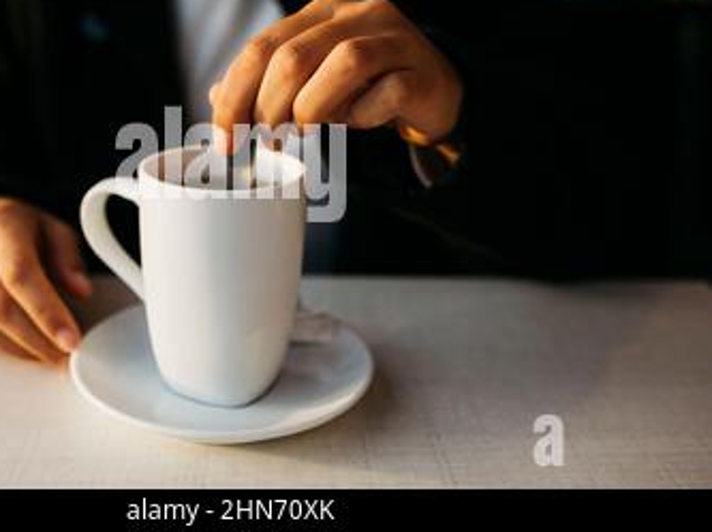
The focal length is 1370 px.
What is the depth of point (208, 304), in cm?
63.5
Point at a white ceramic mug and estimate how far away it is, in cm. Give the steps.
Position in the image: (210, 270)
Opposite edges: (178, 148), (246, 402)
Size in the image = √((246 - 178)² + (402 - 148)²) = 263 px
True size ≈ 12.3 cm
Distance = focal length × true size / size in the image = 1370 × 12.3 / 263 = 64.1 cm
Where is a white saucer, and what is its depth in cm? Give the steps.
Position in the image: (189, 419)
Opposite edges: (71, 374), (362, 394)
Size in the image = √((362 - 71)² + (394 - 374)²) = 292 px
True size ≈ 14.2 cm
Distance = focal length × true size / size in the image = 1370 × 14.2 / 292 = 66.6 cm
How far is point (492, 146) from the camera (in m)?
0.778
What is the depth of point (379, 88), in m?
0.678
